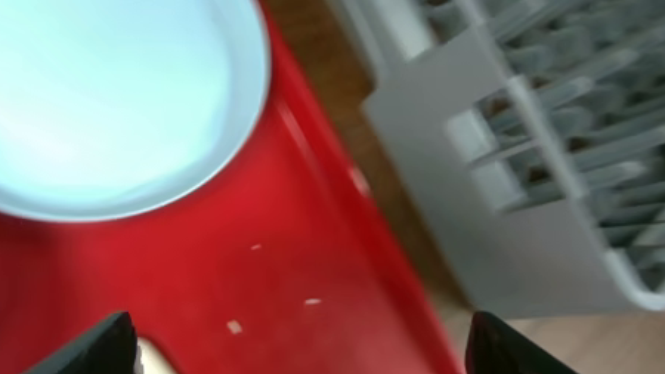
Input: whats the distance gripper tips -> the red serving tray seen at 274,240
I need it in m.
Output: Something like 0.171 m.
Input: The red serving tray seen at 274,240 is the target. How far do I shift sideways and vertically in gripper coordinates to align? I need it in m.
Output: You'd move 0.017 m left and 0.081 m down.
